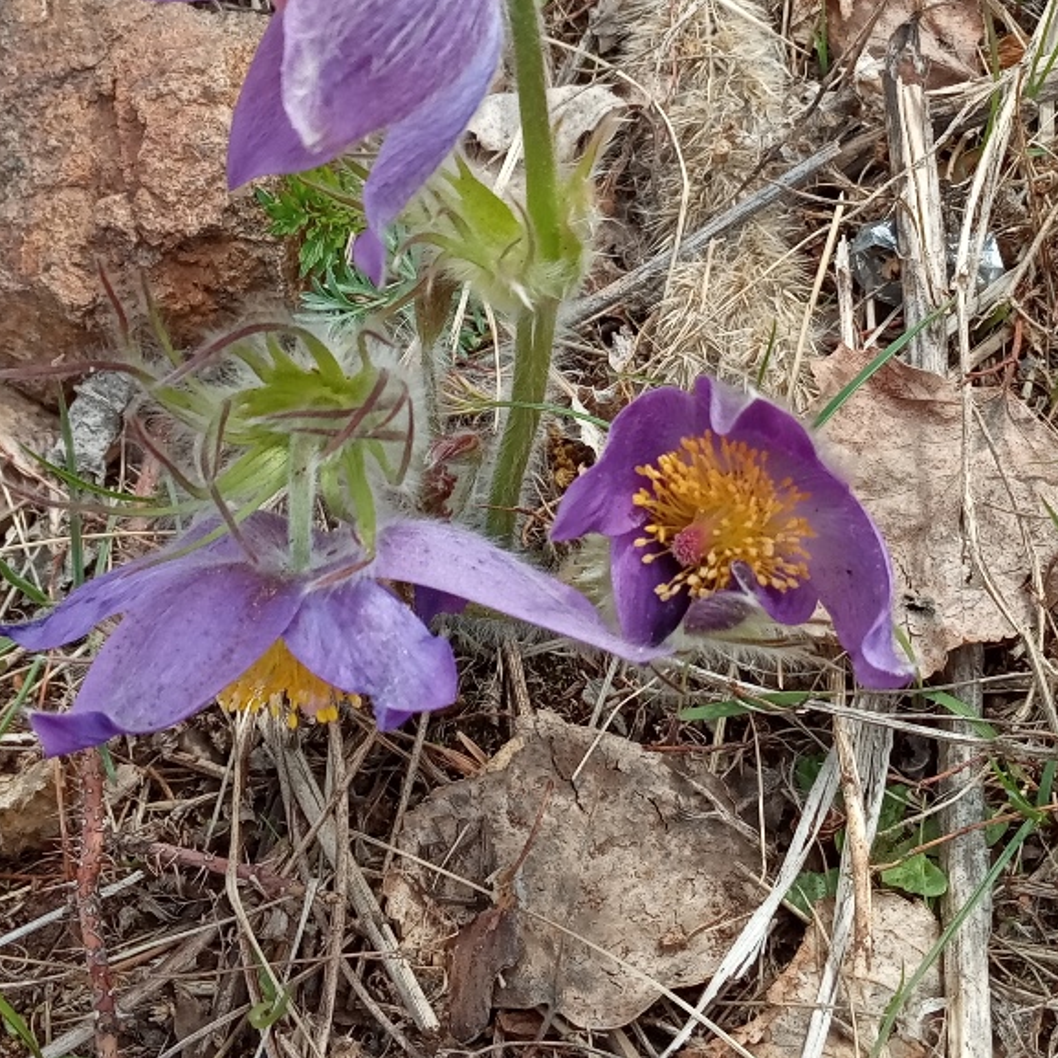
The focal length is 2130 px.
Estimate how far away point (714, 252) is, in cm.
27.6
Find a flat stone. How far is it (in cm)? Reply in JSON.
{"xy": [99, 173], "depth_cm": 26.9}
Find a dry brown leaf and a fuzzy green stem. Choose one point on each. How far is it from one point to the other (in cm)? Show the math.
Dry brown leaf: at (578, 875), depth ≈ 24.8 cm
Fuzzy green stem: at (543, 242), depth ≈ 21.6 cm
Gap across the image ≈ 7.2 cm
Depth gap = 24.8 − 21.6 = 3.2 cm
Straight-line distance = √(gap across the image² + depth gap²) = √(7.2² + 3.2²) = 7.9 cm
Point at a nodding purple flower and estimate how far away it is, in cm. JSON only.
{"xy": [290, 629], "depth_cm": 21.0}
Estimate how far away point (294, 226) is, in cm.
26.4
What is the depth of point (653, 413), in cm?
23.4
